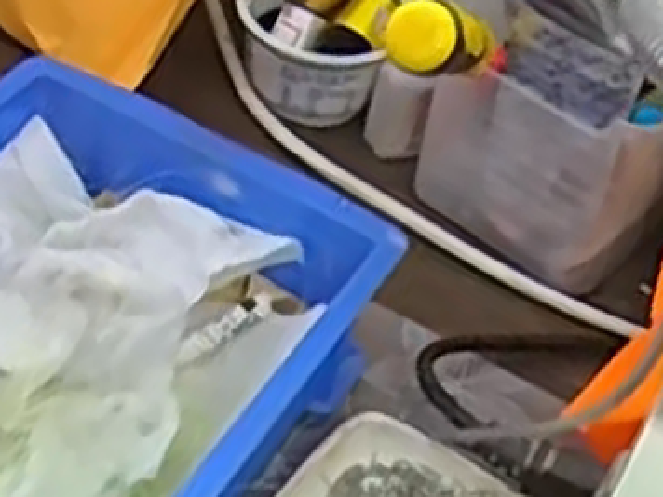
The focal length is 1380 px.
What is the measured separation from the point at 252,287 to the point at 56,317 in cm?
10.1

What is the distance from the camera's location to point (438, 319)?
0.60 metres

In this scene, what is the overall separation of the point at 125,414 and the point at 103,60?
231 millimetres

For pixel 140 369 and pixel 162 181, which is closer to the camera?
pixel 140 369

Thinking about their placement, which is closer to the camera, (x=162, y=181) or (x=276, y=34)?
(x=162, y=181)

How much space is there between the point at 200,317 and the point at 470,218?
150 mm

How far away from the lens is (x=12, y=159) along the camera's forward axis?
0.55 m

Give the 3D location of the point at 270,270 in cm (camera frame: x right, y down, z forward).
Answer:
(-2.5, 0.9, 55.8)

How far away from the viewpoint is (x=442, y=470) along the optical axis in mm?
521

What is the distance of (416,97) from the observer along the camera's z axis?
63.1 cm

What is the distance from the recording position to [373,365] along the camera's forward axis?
572 millimetres

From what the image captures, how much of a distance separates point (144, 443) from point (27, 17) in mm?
269

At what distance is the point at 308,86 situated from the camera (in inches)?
25.57

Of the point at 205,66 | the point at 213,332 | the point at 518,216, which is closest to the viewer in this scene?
the point at 213,332

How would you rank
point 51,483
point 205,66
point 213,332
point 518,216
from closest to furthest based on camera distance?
point 51,483 < point 213,332 < point 518,216 < point 205,66

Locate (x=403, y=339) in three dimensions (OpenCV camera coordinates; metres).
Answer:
(0.030, 0.038, 0.588)

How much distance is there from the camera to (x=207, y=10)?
2.219 feet

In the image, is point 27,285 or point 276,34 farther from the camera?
point 276,34

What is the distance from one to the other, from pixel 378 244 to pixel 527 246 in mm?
124

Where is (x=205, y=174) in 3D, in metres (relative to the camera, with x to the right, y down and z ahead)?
(-0.050, -0.030, 0.548)

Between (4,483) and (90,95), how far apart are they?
18.0 centimetres

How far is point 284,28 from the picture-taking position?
647mm

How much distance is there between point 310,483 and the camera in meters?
0.51
